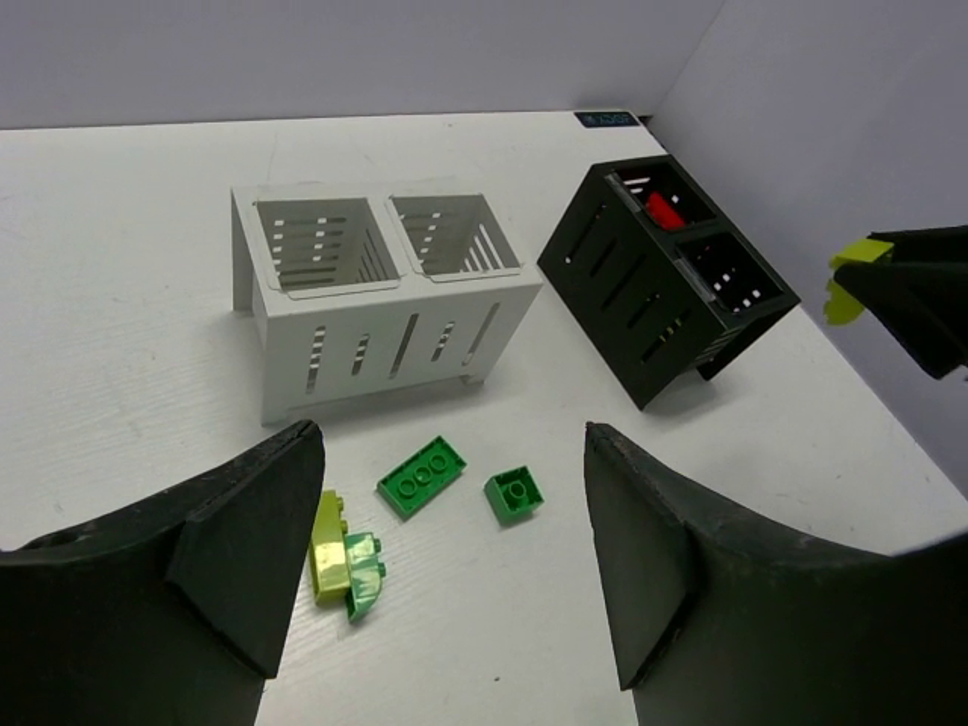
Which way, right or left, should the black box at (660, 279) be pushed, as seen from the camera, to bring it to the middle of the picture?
left

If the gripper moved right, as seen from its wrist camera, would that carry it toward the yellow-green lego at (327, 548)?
no

